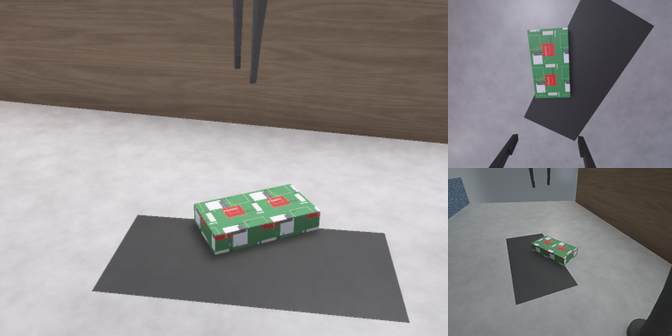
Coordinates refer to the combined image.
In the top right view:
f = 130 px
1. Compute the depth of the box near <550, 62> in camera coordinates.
35.2 centimetres.
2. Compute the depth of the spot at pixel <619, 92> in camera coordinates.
40.7 centimetres.
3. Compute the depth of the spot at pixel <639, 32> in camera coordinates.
35.0 centimetres.
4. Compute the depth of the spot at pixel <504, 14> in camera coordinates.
35.7 centimetres.
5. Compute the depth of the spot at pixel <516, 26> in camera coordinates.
36.5 centimetres.
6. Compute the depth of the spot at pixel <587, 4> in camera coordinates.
33.7 centimetres.
